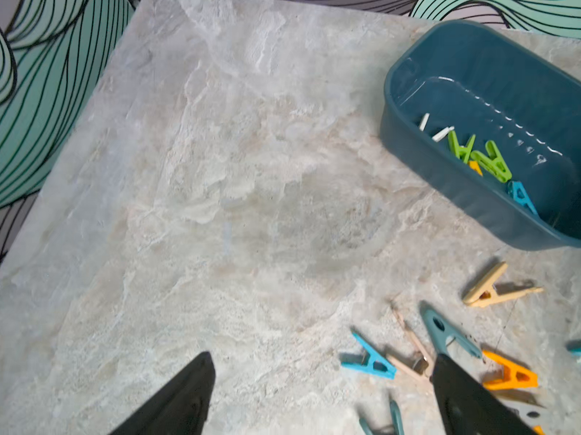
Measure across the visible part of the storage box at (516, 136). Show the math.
Real span ≈ 16.9 cm
Edges: (468, 214), (559, 68)
Span in the image = sqrt((559 - 468)^2 + (214 - 68)^2) = 172 px
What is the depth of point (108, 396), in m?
0.211
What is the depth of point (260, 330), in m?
0.230
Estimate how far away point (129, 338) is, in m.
0.225
